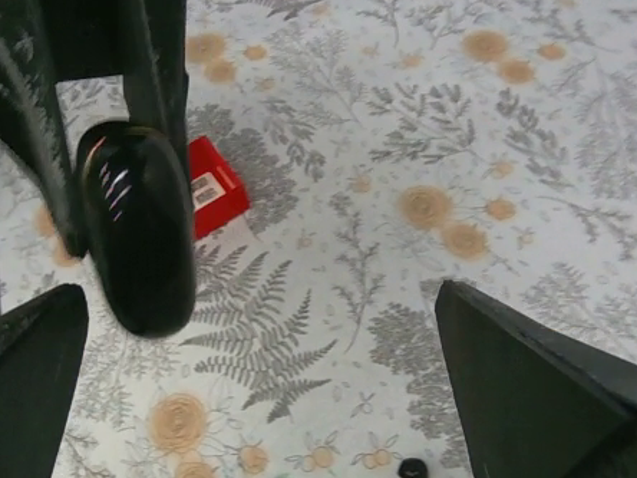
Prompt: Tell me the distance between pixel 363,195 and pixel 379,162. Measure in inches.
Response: 1.4

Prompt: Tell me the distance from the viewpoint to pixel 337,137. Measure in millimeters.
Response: 524

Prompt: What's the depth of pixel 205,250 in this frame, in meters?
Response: 0.478

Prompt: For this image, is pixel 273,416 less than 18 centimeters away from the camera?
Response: nope

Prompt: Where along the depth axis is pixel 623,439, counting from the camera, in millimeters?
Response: 77

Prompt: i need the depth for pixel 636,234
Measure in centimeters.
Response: 45.2

